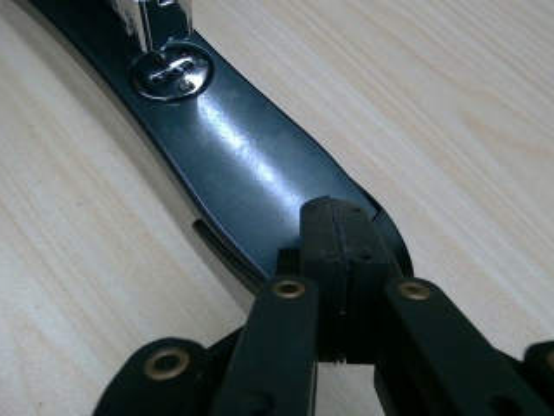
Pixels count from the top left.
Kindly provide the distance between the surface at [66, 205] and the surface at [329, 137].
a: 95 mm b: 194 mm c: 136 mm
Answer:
a: 95 mm
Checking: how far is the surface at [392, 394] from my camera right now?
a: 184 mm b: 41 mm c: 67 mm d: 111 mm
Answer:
c: 67 mm
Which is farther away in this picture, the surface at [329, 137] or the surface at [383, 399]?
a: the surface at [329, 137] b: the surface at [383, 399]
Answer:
a: the surface at [329, 137]
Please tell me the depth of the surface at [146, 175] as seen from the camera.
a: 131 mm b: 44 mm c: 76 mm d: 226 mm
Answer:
a: 131 mm
